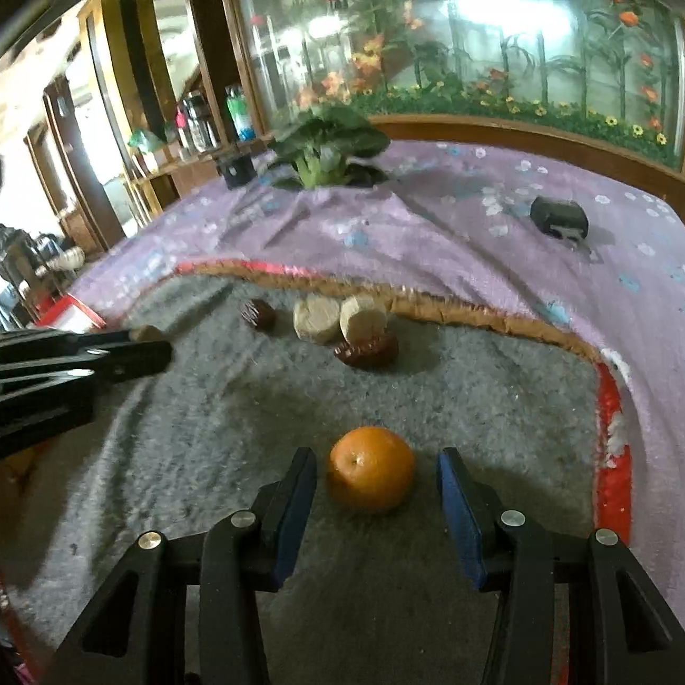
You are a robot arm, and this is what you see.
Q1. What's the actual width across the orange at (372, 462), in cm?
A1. Something like 3.1 centimeters.

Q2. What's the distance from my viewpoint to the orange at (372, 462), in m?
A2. I'd estimate 0.109 meters.

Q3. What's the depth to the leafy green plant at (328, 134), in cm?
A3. Roughly 29.8 centimeters from the viewpoint.

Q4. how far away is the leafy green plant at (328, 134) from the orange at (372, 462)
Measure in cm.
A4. The distance is about 36.4 centimeters.

